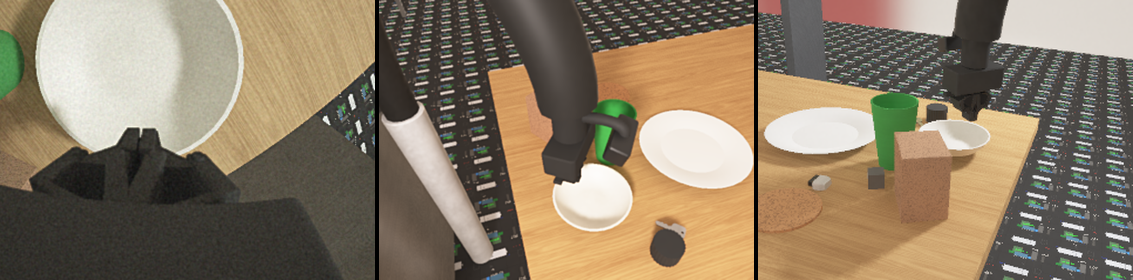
**Compute the depth of the bowl @ (139, 55) in camera coordinates. Use cm. Reply in plain English.**
About 15.4 cm from the camera.

**camera to the point at (195, 44) distance pls
Use cm. Reply in plain English.**
I'd say 15.1 cm.

**Tell me: the point at (133, 77) or the point at (219, 132), which is nearer the camera? Reply in plain English.**
It looks like the point at (133, 77) is nearer.

**depth of the point at (78, 90) relative to the point at (229, 25), how much more
Use cm. Reply in plain English.**
The gap is 2.7 cm.

**What's the as-the-crow-flies distance from the point at (229, 25) to the bowl @ (139, 55) in cm? Reply in plain English.**
That's roughly 6.4 cm.

**Find out if the point at (42, 73) is farther than 8 cm from the camera
Write 1 for yes and 0 for no.**
1

**The point at (195, 44) to the point at (219, 132), how far in cm? Reply in plain English.**
approx 7.2 cm

**Let me know the depth of the point at (128, 113). Use cm. Reply in plain English.**
About 17.1 cm.

